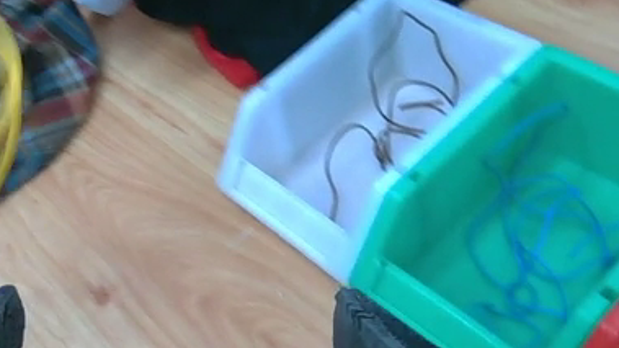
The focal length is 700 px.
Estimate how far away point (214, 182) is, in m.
0.53
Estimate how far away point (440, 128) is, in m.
0.40
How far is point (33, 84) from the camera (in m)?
0.58
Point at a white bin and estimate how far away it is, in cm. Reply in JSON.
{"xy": [312, 95], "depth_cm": 48.3}
